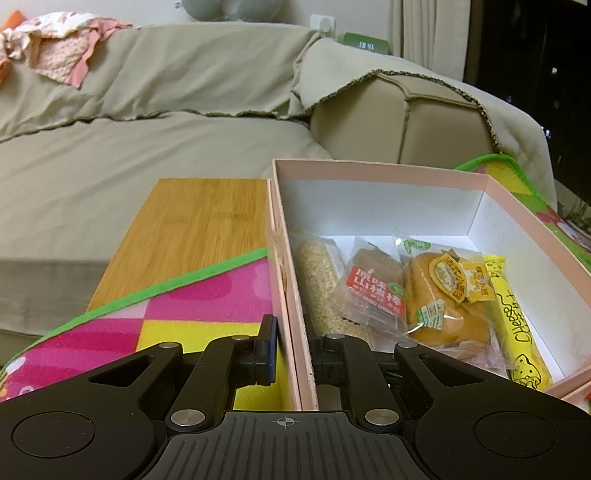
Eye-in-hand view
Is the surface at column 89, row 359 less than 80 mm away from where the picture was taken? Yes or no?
no
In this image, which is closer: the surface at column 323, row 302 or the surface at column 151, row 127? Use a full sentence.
In the comparison between the surface at column 323, row 302 and the surface at column 151, row 127, the closer to the camera is the surface at column 323, row 302.
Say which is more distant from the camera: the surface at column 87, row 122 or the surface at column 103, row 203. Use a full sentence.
Between the surface at column 103, row 203 and the surface at column 87, row 122, the one that lies farther from the camera is the surface at column 87, row 122.
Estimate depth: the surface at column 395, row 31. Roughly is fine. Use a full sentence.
Seen from the camera, the surface at column 395, row 31 lies at a depth of 787 mm.
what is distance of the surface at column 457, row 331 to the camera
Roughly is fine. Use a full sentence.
The distance from the camera to the surface at column 457, row 331 is 160 mm.
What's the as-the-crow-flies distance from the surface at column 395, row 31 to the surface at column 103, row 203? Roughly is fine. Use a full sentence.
Measured in 3D, the distance from the surface at column 395, row 31 to the surface at column 103, row 203 is 878 mm.
